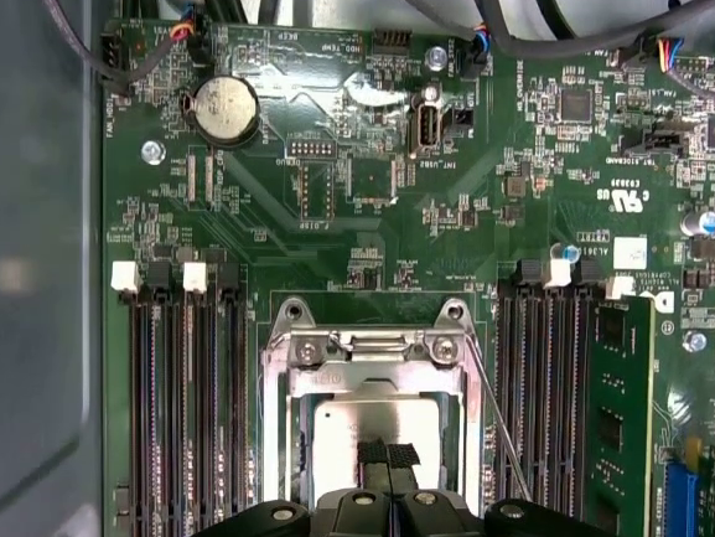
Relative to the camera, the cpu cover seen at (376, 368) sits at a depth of 6.4 in.
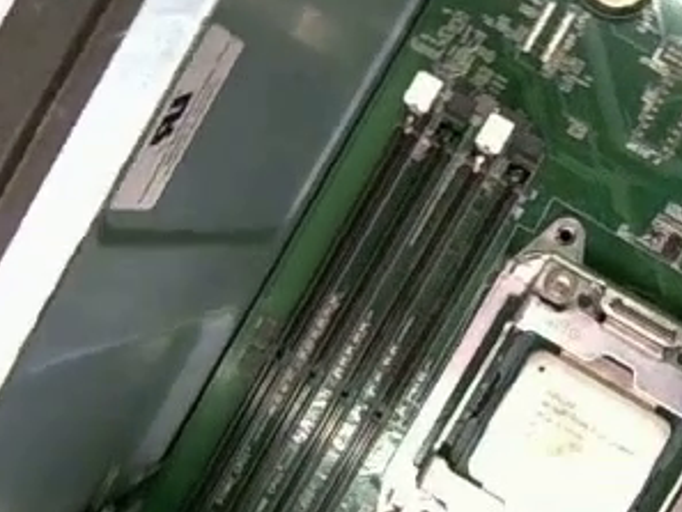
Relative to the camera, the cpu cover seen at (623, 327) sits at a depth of 8.9 in.
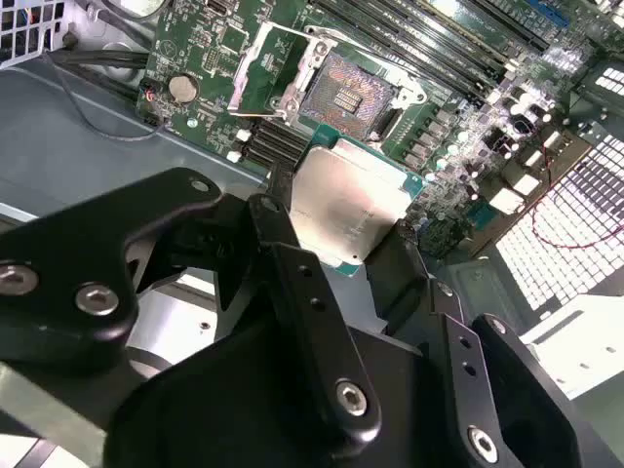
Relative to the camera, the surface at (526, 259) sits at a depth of 11.3 in.
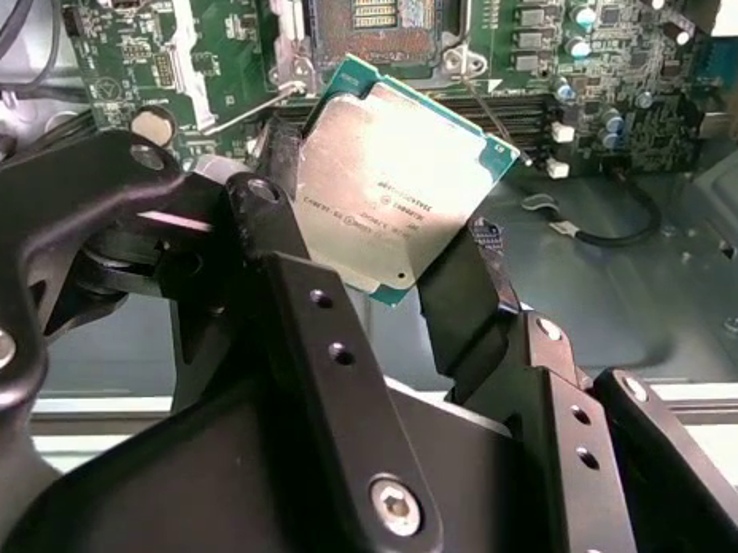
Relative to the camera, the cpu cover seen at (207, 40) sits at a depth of 11.1 in.
